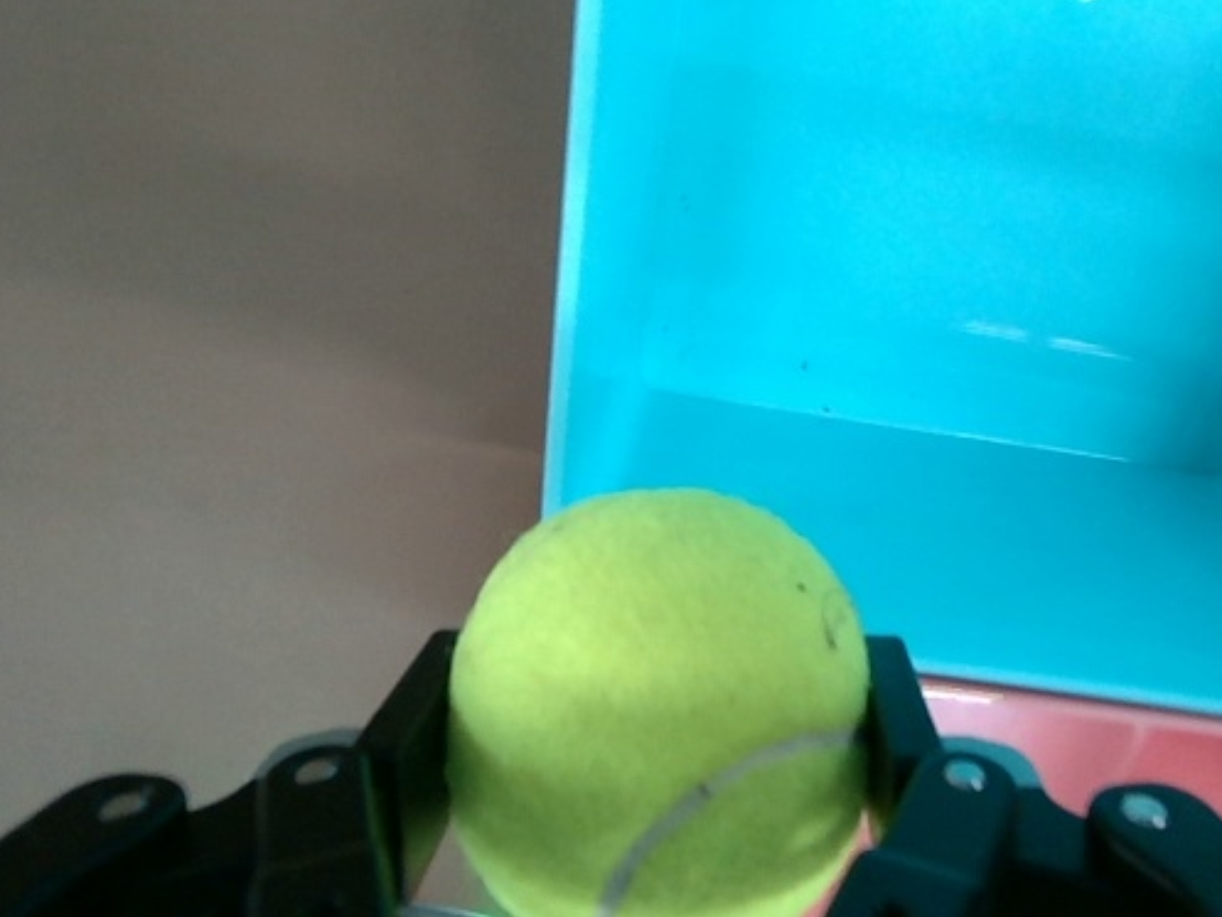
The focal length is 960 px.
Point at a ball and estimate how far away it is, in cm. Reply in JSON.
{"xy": [657, 758], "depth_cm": 12.0}
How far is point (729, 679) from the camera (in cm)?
12.4
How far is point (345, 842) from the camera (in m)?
0.100
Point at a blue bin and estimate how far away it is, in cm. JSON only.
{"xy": [1038, 232], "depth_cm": 30.9}
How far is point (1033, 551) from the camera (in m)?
0.307
